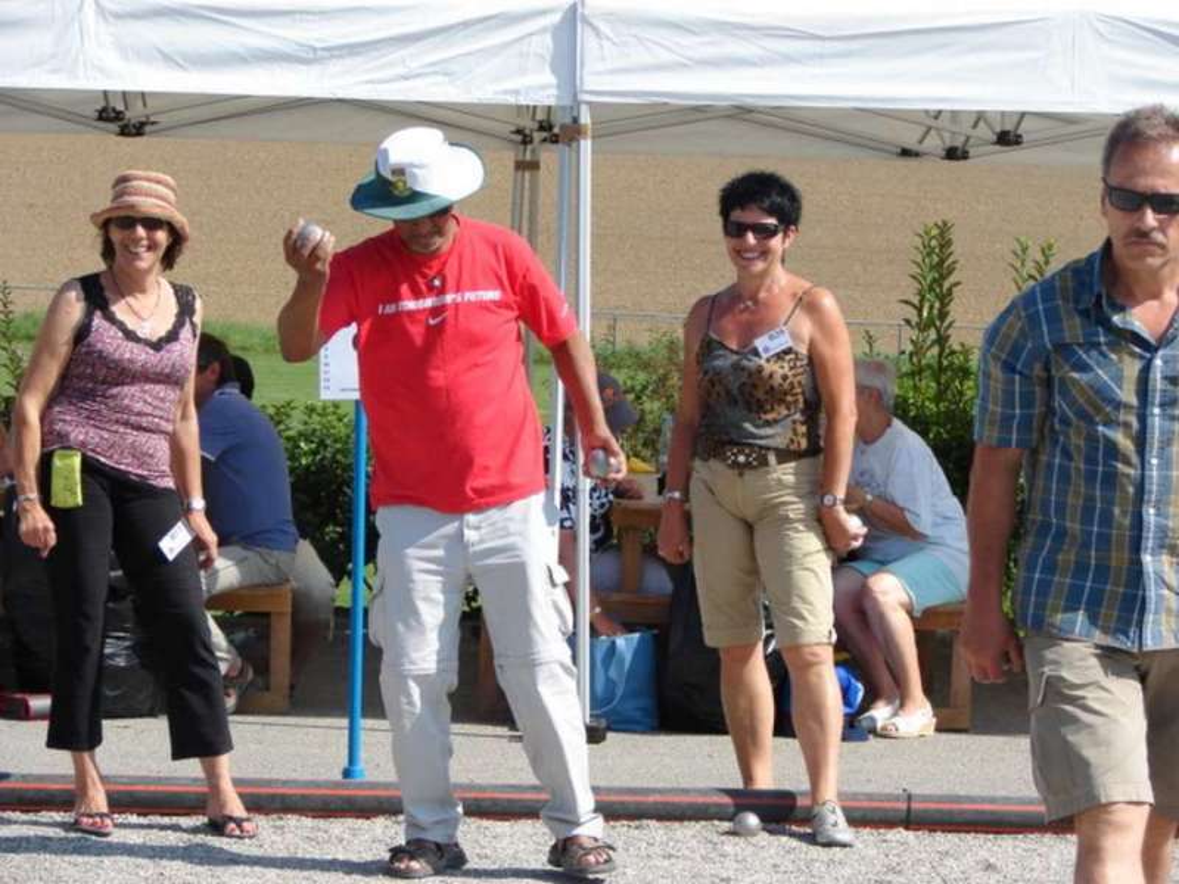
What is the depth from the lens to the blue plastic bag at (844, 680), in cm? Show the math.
Opposite edges: (779, 686), (864, 690)
True size parallel to the image plane ≈ 27.7 cm
Size in pixels = √((864 − 779)² + (690 − 686)²) = 85 px
Focal length ≈ 3600 px
Distance = focal length × true size / size in pixels = 3600 × 27.7 / 85 = 1173.2 cm
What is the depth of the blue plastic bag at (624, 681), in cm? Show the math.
Opposite edges: (625, 633), (625, 732)
True size parallel to the image plane ≈ 31.9 cm
Size in pixels = 732 − 633 = 99 px
Distance = focal length × true size / size in pixels = 3600 × 31.9 / 99 = 1160.0 cm
